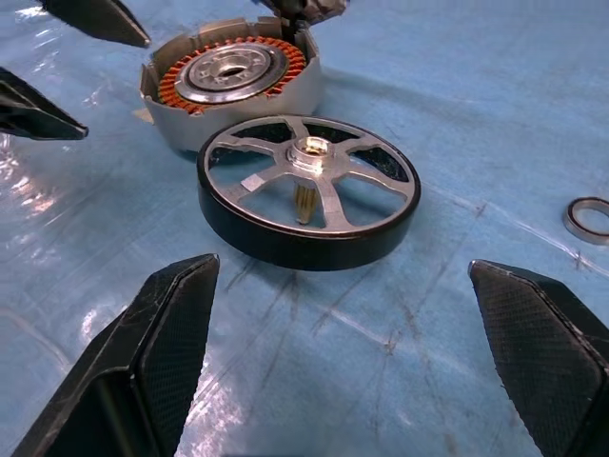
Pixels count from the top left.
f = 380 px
Query: What depth does the camera see the spot at pixel x=223, y=42 at (cm)? No need to be exact. Don't use digits.
Result: twenty-two centimetres
Query: Not the pixel distance, the real one: how far is the spot at pixel x=348, y=283 from the spot at pixel x=431, y=285 (cm)? No need to be exact. Don't use digits.
Result: three centimetres
Query: Is the spot at pixel x=431, y=285 nearer to the point the photo was taken from than the spot at pixel x=391, y=75?
Result: yes
Query: The spot at pixel x=348, y=283 or the spot at pixel x=513, y=71: which one is nearer the camera?
Result: the spot at pixel x=348, y=283
Query: Please tell me the depth of the spot at pixel x=527, y=28 as seen from the camera. (in cm) No need to be exact. Don't use digits.
Result: twenty-five centimetres
Query: the depth at the spot at pixel x=528, y=25 (cm)? No need to be exact. Don't use digits.
Result: twenty-five centimetres
